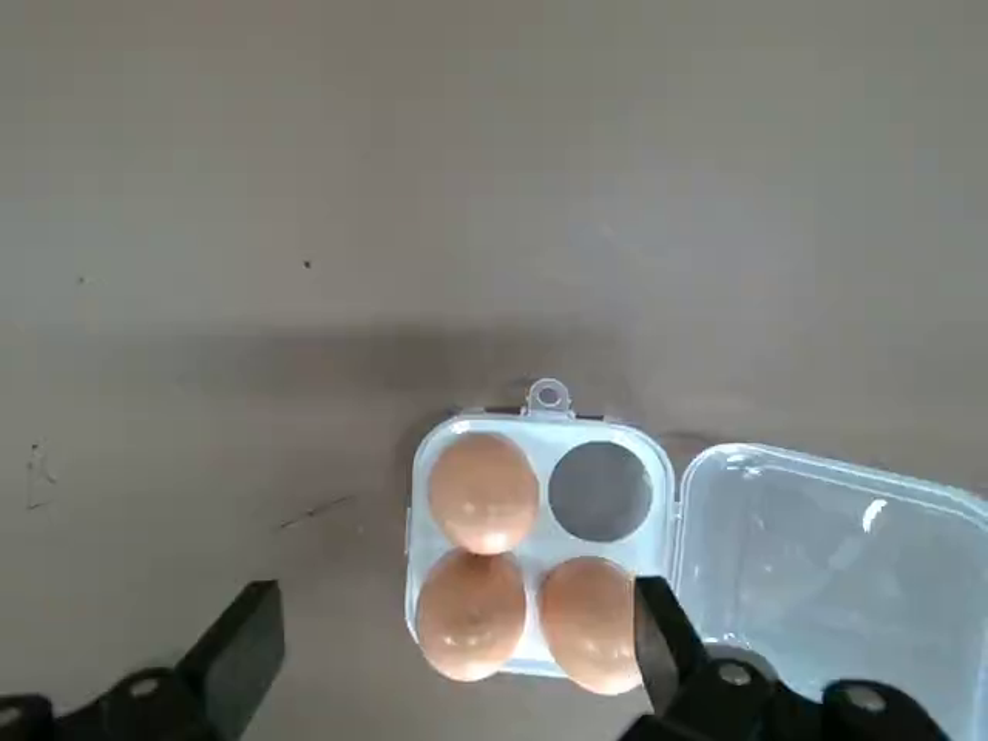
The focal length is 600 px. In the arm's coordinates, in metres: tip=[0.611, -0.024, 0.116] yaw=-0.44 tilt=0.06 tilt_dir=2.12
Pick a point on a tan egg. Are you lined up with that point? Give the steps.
Tan egg: pixel (482, 479)
Spot straight below the gripper: (480, 512)
Error right in the picture ≈ 0.001 m
Error up in the picture ≈ 0.010 m
Picture right, in the arm's axes = (cos(yaw), sin(yaw)) = (cos(-0.44), sin(-0.44)) = (0.905, -0.426)
Picture up, in the arm's axes = (-sin(yaw), cos(yaw)) = (0.426, 0.905)
Move = error right × picture right + error up × picture up = 0.001 × (0.905, -0.426) + 0.010 × (0.426, 0.905) = (0.005, 0.009) m
New position = tip + move = (0.611, -0.024) + (0.005, 0.009) = (0.616, -0.015) m
Length of the move = √(0.005² + 0.009²) = 0.010 m
Lined up (within 0.02 m)? 0.010 < 0.02, so yes
